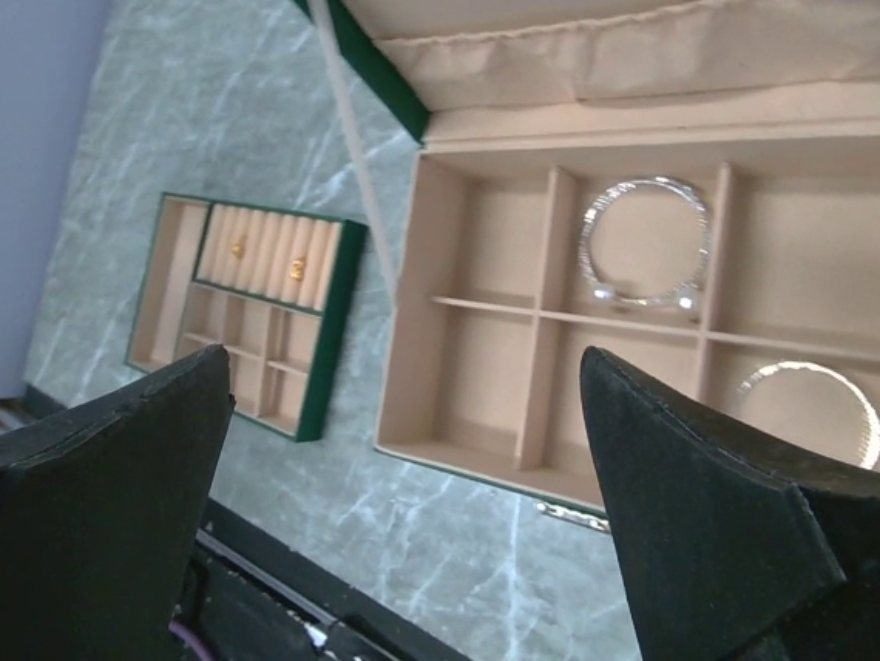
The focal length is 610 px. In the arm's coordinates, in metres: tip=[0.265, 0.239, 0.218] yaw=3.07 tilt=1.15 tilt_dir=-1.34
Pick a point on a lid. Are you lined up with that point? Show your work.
Lid: pixel (494, 13)
Where the gripper would land if lowered vertically: (637, 382)
Gap right in the image ≈ -0.016 m
Gap up in the image ≈ 0.150 m
Image right, in the arm's axes = (cos(yaw), sin(yaw)) = (cos(3.07), sin(3.07)) = (-0.997, 0.072)
Image up, in the arm's axes = (-sin(yaw), cos(yaw)) = (-0.072, -0.997)
Move = gap right · image right + gap up · image up = -0.016 · (-0.997, 0.072) + 0.150 · (-0.072, -0.997) = (0.005, -0.151) m
Goal = tip + move = (0.265, 0.239) + (0.005, -0.151) = (0.270, 0.088) m
Length of the move = √(0.005² + (-0.151)²) = 0.151 m
Lined up (within 0.02 m)? 0.151 ≥ 0.02, so no
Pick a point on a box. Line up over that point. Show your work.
Box: pixel (247, 278)
Where the gripper would land if lowered vertically: (637, 382)
Gap right in the image ≈ -0.275 m
Gap up in the image ≈ 0.081 m
Image right, in the arm's axes = (cos(yaw), sin(yaw)) = (cos(3.07), sin(3.07)) = (-0.997, 0.072)
Image up, in the arm's axes = (-sin(yaw), cos(yaw)) = (-0.072, -0.997)
Move = gap right · image right + gap up · image up = -0.275 · (-0.997, 0.072) + 0.081 · (-0.072, -0.997) = (0.268, -0.101) m
Goal = tip + move = (0.265, 0.239) + (0.268, -0.101) = (0.533, 0.138) m
Length of the move = √(0.268² + (-0.101)²) = 0.286 m
Lined up to begin with (within 0.02 m)? 0.286 ≥ 0.02, so no
